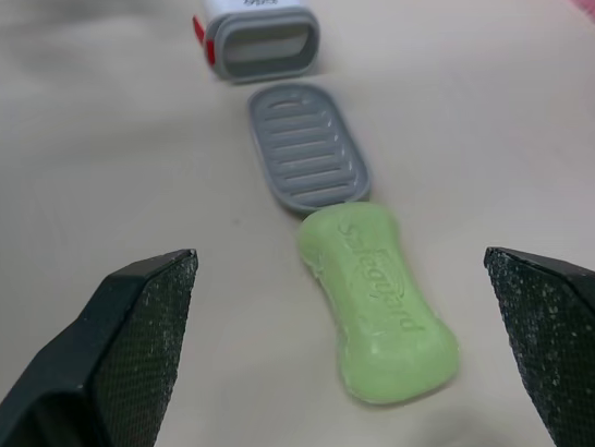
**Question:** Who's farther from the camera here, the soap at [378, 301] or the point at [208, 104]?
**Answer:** the point at [208, 104]

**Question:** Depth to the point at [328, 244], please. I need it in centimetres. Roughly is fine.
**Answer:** 18 cm

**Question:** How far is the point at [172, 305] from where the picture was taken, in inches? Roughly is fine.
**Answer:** 3 in

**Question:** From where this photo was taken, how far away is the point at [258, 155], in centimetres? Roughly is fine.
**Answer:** 24 cm

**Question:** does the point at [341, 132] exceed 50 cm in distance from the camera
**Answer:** no

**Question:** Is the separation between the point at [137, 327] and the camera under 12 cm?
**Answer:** yes

